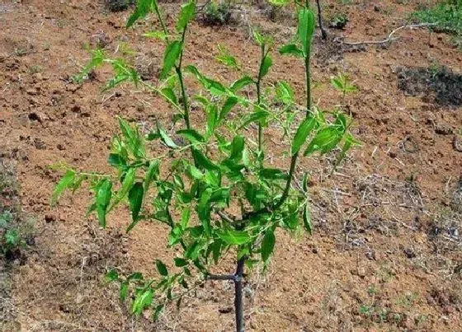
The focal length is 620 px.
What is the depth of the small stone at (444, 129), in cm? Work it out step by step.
Endpoints: (434, 128), (453, 131)
Physical span ~ 12.5 cm
Span in the image = sqrt((453 - 434)**2 + (131 - 128)**2) = 19 px
Depth = focal length * physical span / span in the image = 620 * 12.5 / 19 = 407.9 cm
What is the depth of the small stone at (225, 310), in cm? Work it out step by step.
Endpoints: (218, 311), (233, 309)
Physical span ~ 7.1 cm
Span in the image = sqrt((233 - 218)**2 + (311 - 309)**2) = 15 px
Depth = focal length * physical span / span in the image = 620 * 7.1 / 15 = 293.5 cm
